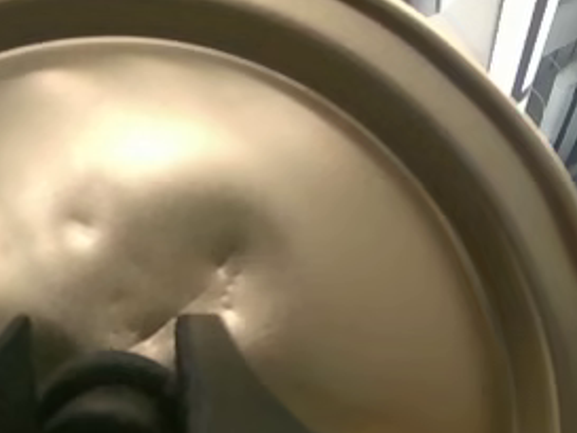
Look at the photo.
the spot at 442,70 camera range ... 14 centimeters.
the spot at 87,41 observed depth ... 14 centimeters.
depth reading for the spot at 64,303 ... 13 centimeters.
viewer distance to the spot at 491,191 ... 14 centimeters.
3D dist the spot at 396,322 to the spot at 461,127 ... 3 centimeters.
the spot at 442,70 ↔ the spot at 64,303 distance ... 7 centimeters.
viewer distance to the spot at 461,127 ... 14 centimeters.
